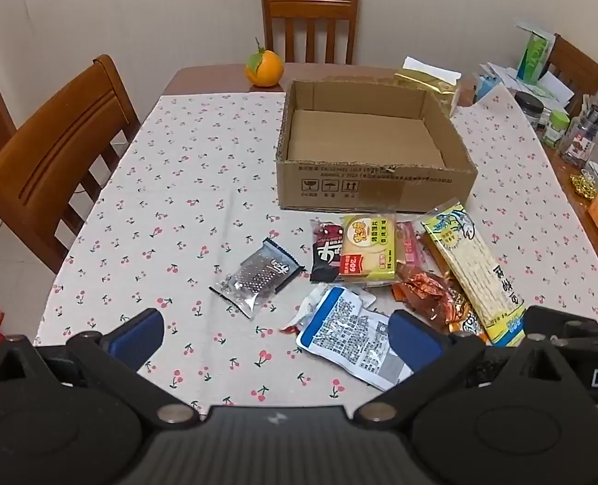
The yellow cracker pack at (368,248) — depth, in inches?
13.7 in.

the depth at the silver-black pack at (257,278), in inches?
13.9 in.

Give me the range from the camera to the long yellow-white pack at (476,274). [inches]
13.4 in.

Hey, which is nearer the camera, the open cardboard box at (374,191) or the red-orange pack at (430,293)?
The red-orange pack.

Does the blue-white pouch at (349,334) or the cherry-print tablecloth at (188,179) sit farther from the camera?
The cherry-print tablecloth.

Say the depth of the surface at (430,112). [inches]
21.0 in.

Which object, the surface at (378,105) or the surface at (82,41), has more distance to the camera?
The surface at (82,41).

